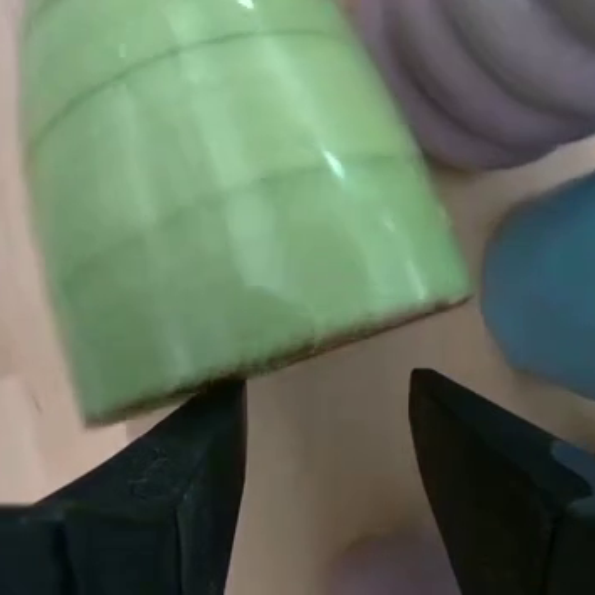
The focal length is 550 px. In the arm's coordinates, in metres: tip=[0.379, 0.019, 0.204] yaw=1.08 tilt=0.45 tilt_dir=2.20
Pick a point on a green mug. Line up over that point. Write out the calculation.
Green mug: pixel (222, 210)
Spot straight below the gripper: (270, 363)
Offset right in the image: about -0.025 m
Offset up in the image: about 0.031 m
Image right, in the arm's axes = (cos(yaw), sin(yaw)) = (cos(1.08), sin(1.08)) = (0.471, 0.882)
Image up, in the arm's axes = (-sin(yaw), cos(yaw)) = (-0.882, 0.471)
Move = offset right * image right + offset up * image up = -0.025 * (0.471, 0.882) + 0.031 * (-0.882, 0.471) = (-0.039, -0.007) m
Target = tip + move = (0.379, 0.019) + (-0.039, -0.007) = (0.340, 0.012) m
Length of the move = sqrt((-0.039)^2 + (-0.007)^2) = 0.040 m
Lined up already (within 0.02 m)? 0.040 >= 0.02, so no
